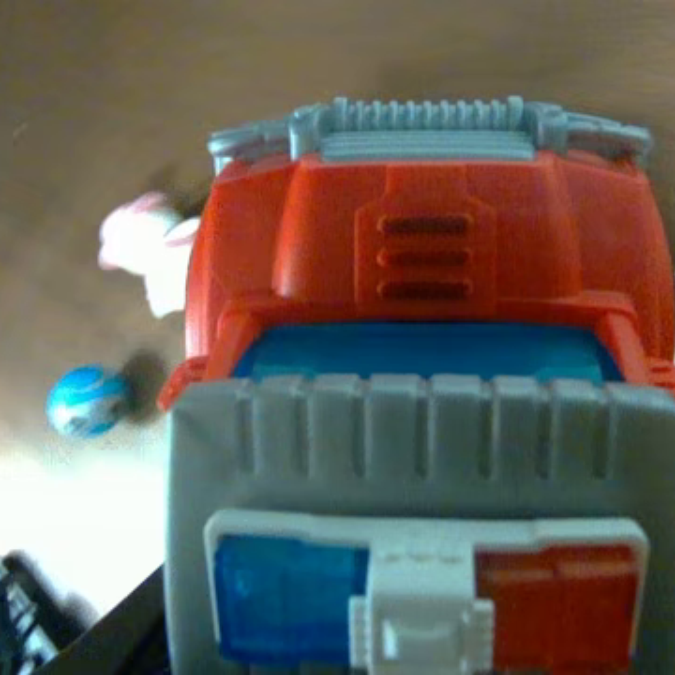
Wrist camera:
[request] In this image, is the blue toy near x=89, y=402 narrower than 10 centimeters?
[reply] Yes.
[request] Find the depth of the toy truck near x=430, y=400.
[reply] Roughly 0.06 meters.
